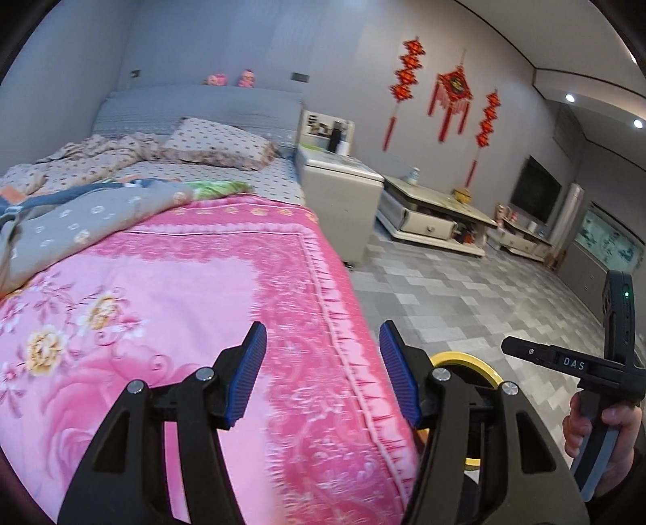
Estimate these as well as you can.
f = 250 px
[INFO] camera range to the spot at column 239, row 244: 0.57 meters
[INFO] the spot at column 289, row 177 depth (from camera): 1.34 meters
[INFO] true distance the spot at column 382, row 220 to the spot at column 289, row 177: 1.24 meters
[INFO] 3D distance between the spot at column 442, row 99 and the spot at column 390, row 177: 1.14 meters
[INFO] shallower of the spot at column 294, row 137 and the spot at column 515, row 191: the spot at column 294, row 137
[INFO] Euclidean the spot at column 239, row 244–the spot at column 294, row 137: 1.56 meters
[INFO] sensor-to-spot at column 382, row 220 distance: 2.32 meters
